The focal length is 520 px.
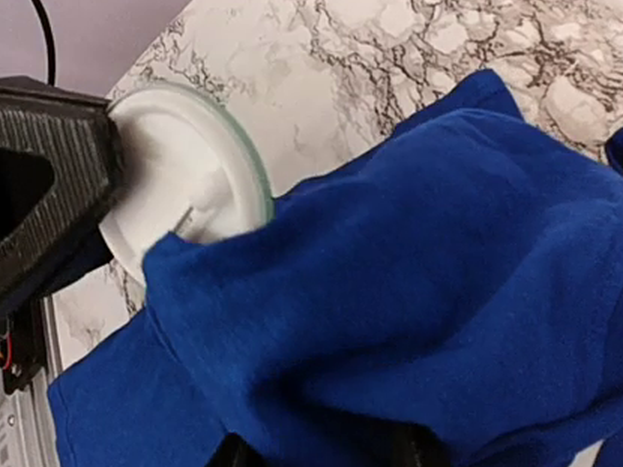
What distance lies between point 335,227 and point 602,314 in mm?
73

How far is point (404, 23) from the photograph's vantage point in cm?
29.2

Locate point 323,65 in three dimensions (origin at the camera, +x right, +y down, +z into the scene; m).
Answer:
(0.008, -0.107, 0.320)

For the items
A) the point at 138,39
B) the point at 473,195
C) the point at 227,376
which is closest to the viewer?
the point at 227,376

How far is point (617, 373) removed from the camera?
125 mm

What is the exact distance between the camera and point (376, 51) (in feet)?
0.98

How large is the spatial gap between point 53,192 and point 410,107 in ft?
0.69

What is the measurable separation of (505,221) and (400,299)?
1.37 inches

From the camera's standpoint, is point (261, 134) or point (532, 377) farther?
point (261, 134)

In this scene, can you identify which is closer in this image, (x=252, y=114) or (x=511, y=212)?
(x=511, y=212)

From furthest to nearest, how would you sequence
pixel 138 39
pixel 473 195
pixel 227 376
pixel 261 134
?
pixel 138 39
pixel 261 134
pixel 473 195
pixel 227 376

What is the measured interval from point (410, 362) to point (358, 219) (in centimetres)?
2.9

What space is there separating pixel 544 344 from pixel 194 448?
214 mm

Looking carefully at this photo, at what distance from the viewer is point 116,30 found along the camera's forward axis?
52.0 centimetres

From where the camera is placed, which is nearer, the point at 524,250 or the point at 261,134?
the point at 524,250

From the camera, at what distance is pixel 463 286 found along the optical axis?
0.10 m

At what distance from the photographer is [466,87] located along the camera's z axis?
9.29 inches

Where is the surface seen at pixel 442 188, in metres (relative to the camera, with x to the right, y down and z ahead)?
(0.027, -0.009, 0.106)

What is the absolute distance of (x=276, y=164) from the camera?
1.020ft

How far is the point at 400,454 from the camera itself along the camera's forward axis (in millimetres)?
89

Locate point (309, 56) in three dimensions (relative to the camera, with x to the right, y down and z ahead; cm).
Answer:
(-0.1, -11.8, 33.1)

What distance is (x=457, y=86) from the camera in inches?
9.52
